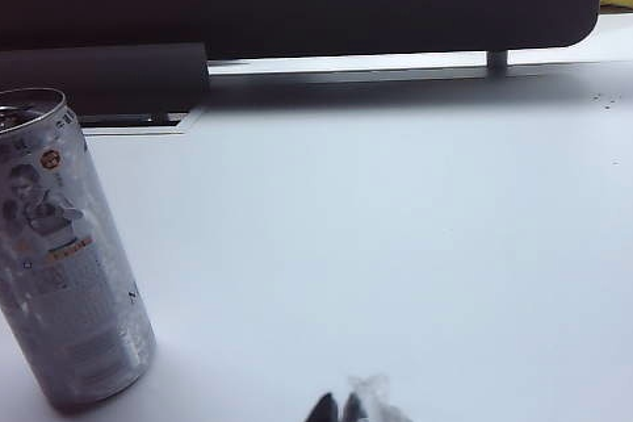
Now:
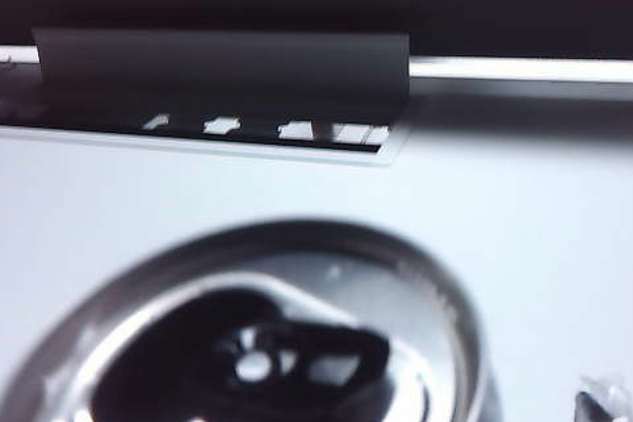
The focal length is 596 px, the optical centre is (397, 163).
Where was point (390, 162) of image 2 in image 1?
[185, 131]
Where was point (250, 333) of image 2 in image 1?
hidden
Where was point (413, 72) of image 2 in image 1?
[212, 72]
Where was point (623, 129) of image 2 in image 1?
[347, 100]
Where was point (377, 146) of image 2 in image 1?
[177, 122]
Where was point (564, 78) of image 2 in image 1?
[322, 70]
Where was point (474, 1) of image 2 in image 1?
[245, 19]
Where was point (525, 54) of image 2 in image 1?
[288, 54]
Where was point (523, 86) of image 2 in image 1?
[295, 77]
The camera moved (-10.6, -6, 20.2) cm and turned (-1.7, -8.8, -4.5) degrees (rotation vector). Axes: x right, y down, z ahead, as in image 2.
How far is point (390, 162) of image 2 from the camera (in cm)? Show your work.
Match in image 1: (185, 131)
Lens distortion: small
Without the rotation = (185, 131) rotated by (1.7, 8.8, 4.5) degrees = (287, 102)
Parallax in x = 287 - 390 = -103 px
Pixels from centre = 287 - 397 = -110 px
Depth = (focal length × move right - pixels from centre × move ahead) / parallax = (596 × (-10.6) - (-110) × 20.2) / (-103) = (-6317.6 - (-2222)) / (-103) = -4095.6 / (-103) = 39.8 cm
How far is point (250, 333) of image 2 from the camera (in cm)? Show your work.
Match in image 1: hidden, so can't triangulate
Depth by eye ≈ 27.0 cm
